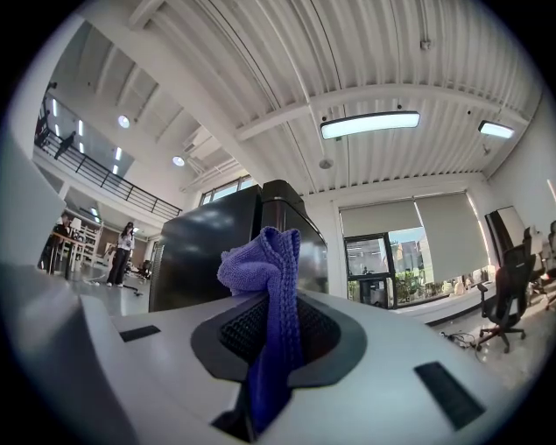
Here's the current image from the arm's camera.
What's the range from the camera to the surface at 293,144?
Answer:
about 182.8 cm
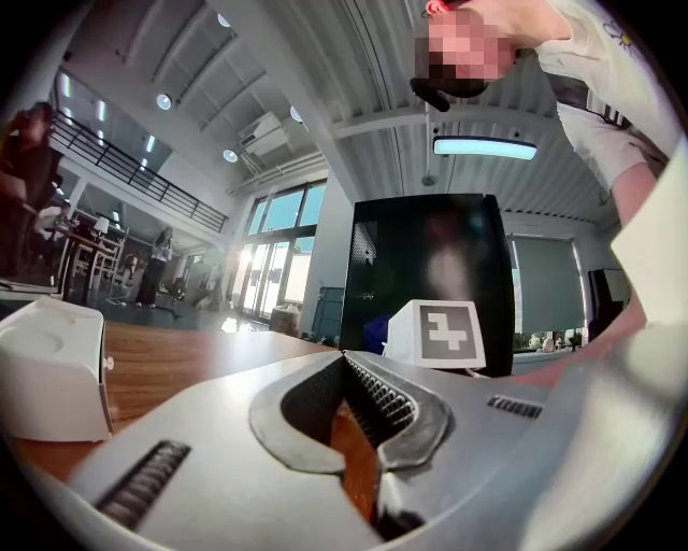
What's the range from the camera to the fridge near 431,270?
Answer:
about 32.7 cm
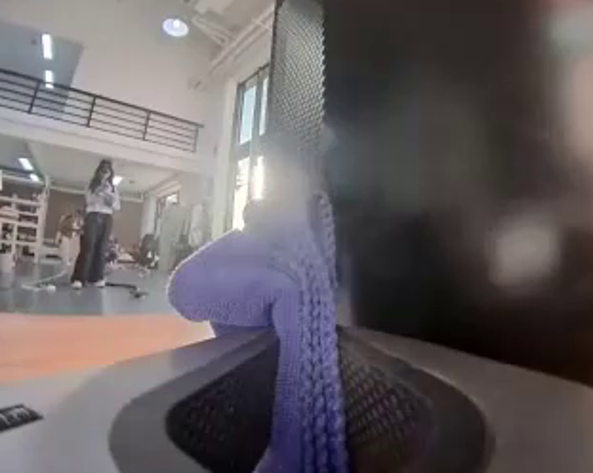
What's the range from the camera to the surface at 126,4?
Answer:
about 472.3 cm
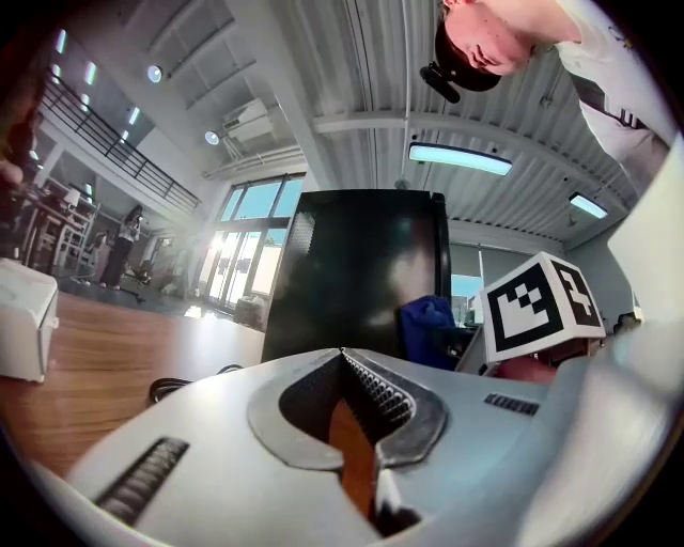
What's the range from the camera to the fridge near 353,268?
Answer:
about 33.6 cm
